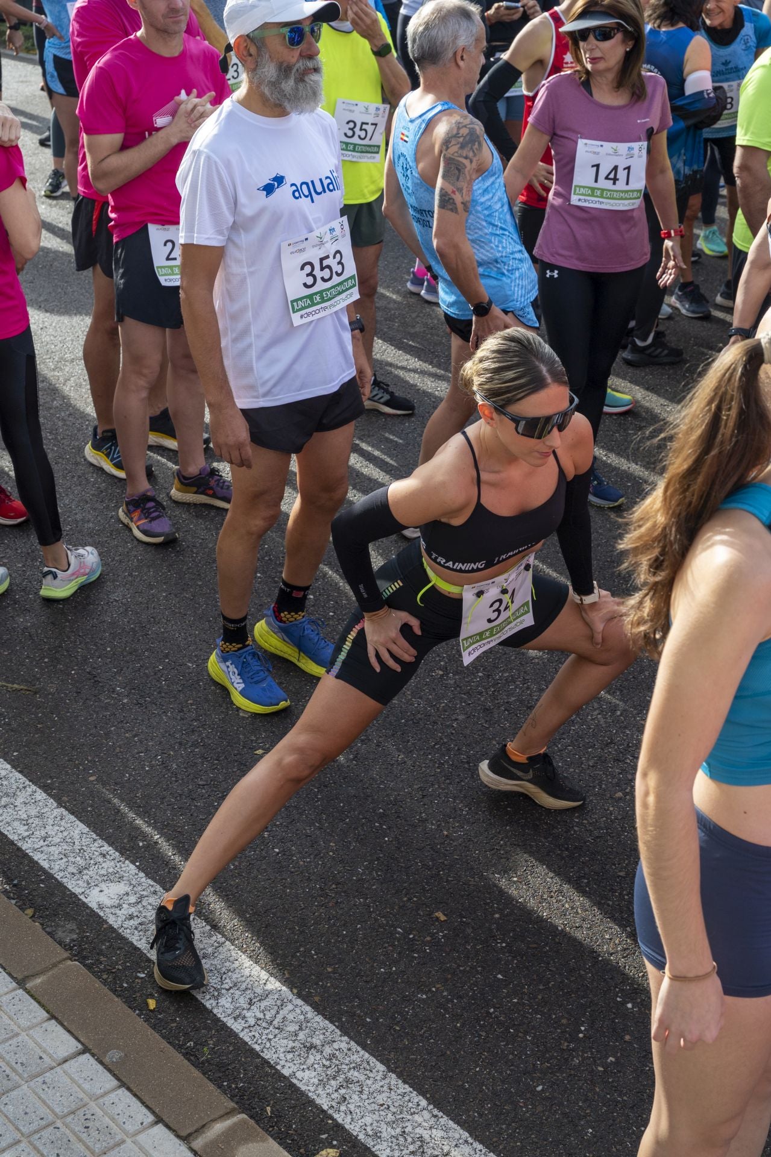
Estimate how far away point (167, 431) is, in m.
5.703
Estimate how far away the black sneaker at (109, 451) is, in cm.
546.1
